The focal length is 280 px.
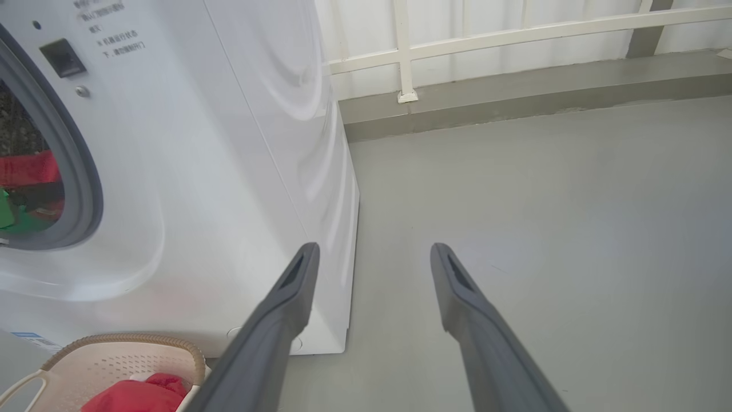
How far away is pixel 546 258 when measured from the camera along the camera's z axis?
1.619ft

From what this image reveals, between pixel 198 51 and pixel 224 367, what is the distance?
18.6 centimetres

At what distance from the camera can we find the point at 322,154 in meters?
0.417

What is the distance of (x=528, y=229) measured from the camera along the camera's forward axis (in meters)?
0.547

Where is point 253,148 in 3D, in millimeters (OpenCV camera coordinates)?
(-89, -45, 224)

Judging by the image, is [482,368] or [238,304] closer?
[482,368]

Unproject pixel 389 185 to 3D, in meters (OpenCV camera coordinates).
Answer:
(0.065, -0.050, 0.734)

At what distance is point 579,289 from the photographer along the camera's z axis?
0.439 m

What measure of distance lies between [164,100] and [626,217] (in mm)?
717

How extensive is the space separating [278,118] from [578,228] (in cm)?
56.5

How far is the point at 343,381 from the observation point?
1.343ft

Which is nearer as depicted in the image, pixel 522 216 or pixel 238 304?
pixel 238 304

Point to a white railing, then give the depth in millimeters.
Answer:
(406, 51), 821 millimeters

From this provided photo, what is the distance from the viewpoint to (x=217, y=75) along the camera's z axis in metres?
0.186

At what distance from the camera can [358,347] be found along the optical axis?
0.442m

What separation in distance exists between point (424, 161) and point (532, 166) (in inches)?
10.41

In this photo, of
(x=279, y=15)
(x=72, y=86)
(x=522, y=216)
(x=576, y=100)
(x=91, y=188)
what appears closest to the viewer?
(x=72, y=86)

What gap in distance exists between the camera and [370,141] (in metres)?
0.933
